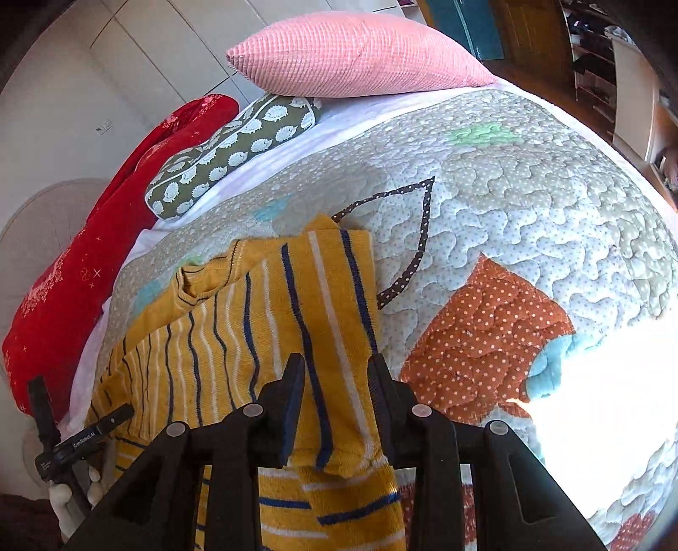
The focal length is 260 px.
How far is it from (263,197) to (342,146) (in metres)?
0.128

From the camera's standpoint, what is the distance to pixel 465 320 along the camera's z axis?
0.464 feet

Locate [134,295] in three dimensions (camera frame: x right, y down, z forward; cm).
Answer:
(-38.1, 0.7, 39.1)

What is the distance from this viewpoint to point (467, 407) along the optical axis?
0.118 metres

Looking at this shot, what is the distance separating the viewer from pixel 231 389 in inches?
6.87

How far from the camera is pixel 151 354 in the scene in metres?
0.242

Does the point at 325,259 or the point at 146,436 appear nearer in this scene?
the point at 325,259

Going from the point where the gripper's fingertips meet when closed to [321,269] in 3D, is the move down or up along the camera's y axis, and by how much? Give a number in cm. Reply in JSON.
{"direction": "up", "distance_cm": 5.1}

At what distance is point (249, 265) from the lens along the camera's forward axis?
22.8 centimetres

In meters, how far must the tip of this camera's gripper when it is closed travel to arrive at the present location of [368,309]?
0.041

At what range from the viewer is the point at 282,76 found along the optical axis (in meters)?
0.238

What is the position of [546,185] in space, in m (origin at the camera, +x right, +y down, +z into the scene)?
(0.165, -0.082, 0.140)

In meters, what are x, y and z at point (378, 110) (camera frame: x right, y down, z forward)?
(0.072, -0.299, 0.350)

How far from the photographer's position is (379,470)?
0.359ft

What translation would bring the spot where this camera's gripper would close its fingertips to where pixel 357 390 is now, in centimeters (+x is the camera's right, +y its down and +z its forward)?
(1.2, 1.7, 0.4)

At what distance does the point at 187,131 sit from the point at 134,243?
19.02 inches

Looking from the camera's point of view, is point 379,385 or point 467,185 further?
point 467,185

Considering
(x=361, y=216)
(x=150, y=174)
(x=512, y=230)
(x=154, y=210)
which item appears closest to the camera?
(x=512, y=230)

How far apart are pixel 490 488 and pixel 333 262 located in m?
0.150

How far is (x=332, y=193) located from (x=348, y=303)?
13.9 centimetres

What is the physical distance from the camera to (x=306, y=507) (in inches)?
4.44

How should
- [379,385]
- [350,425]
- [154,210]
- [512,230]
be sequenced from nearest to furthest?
1. [379,385]
2. [350,425]
3. [512,230]
4. [154,210]

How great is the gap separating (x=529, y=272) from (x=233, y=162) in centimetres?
49.2

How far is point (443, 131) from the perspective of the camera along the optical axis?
0.237m

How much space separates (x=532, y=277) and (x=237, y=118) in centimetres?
66.9

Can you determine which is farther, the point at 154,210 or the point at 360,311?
the point at 154,210

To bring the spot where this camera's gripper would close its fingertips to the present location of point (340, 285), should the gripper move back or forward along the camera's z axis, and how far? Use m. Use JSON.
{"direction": "forward", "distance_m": 0.034}
